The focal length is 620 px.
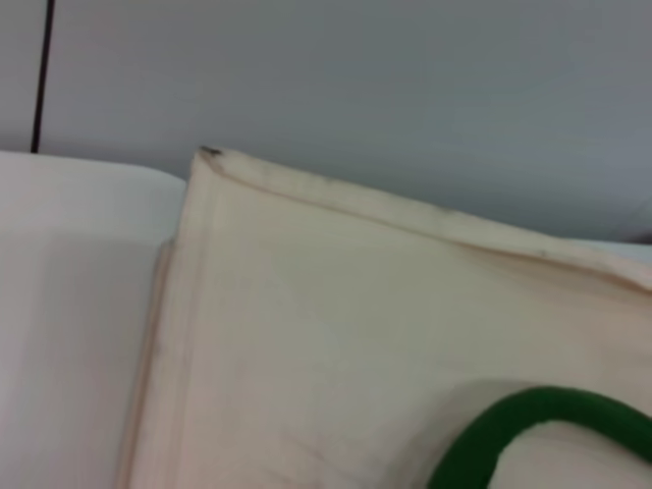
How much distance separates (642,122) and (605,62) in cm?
7.2

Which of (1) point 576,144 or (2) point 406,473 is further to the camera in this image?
(1) point 576,144

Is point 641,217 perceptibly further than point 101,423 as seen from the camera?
Yes

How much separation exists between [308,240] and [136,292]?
119mm

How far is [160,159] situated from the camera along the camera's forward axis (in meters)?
0.480

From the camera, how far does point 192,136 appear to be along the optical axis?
1.527 feet

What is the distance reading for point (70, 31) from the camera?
0.400m

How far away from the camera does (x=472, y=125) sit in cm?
47.4

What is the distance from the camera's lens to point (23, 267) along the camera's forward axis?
15.32 inches

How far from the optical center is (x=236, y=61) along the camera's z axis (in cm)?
42.2

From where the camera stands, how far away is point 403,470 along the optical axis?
1.239ft

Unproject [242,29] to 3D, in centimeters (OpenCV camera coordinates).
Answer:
(-4.9, -14.2, 40.6)

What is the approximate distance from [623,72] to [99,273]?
389 millimetres

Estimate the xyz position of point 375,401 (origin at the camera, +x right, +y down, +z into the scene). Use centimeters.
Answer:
(3.5, 9.7, 38.8)

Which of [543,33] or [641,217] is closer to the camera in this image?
[543,33]

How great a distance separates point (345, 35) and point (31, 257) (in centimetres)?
24.8

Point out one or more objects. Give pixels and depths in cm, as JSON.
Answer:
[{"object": "green handle", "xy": [518, 414], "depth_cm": 40.8}]

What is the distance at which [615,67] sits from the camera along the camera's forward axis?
445 mm
